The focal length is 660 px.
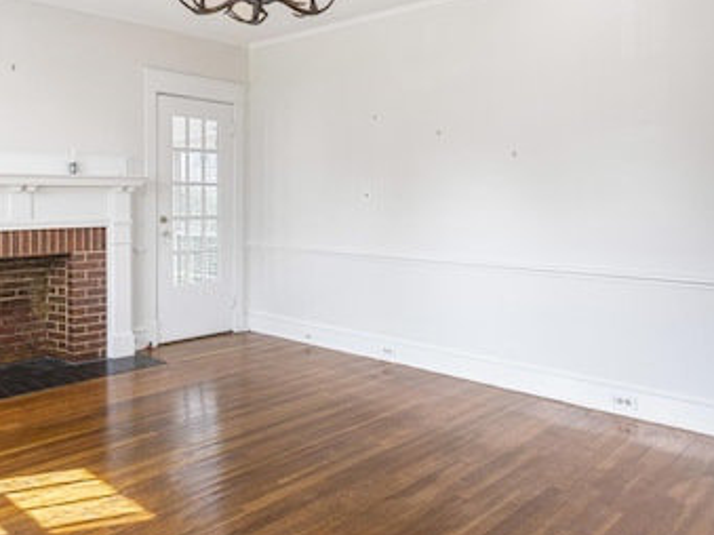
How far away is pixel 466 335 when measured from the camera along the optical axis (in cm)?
496

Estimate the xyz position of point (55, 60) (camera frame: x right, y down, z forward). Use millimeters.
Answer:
(-2296, -1579, 4662)

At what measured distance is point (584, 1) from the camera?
4.23m

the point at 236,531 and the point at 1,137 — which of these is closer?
the point at 236,531

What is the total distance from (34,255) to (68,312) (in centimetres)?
53

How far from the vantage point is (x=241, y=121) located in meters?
6.11

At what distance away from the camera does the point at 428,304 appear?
514cm

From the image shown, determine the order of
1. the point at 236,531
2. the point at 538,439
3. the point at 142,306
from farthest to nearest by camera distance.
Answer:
the point at 142,306, the point at 538,439, the point at 236,531

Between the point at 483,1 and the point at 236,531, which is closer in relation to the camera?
the point at 236,531

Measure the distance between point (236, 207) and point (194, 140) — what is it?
2.56 ft

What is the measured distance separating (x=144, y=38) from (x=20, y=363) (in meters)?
2.81

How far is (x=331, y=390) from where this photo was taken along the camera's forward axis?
4565mm

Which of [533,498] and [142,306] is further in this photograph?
[142,306]

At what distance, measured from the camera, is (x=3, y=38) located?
4.33 m

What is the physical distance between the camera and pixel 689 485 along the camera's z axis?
132 inches

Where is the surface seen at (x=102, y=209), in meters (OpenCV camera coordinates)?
(-2.02, -0.46, 4.98)

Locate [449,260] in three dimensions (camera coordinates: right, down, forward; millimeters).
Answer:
(651, -70, 4989)

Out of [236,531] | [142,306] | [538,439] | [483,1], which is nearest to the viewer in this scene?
[236,531]

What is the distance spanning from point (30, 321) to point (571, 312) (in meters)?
3.98

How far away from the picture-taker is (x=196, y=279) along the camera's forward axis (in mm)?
5887

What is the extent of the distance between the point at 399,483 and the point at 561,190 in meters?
2.23

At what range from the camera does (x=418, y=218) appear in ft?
16.9

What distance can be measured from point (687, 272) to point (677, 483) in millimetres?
1233
